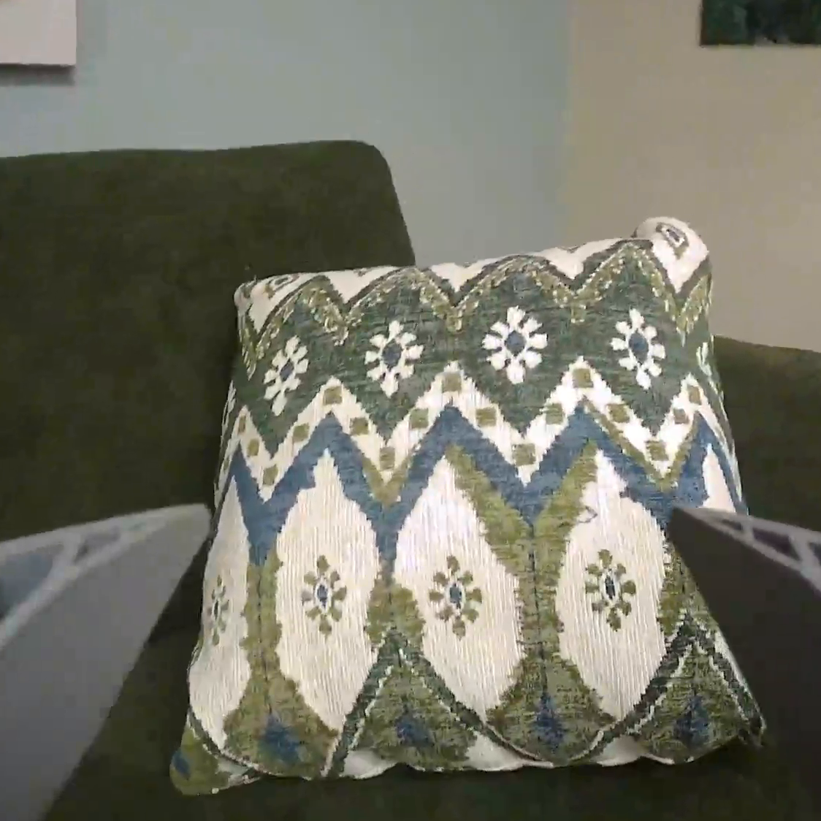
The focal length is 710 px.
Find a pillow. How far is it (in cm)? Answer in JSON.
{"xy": [466, 508], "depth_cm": 41.2}
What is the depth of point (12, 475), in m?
0.52
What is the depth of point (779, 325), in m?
1.52
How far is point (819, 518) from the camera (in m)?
0.51
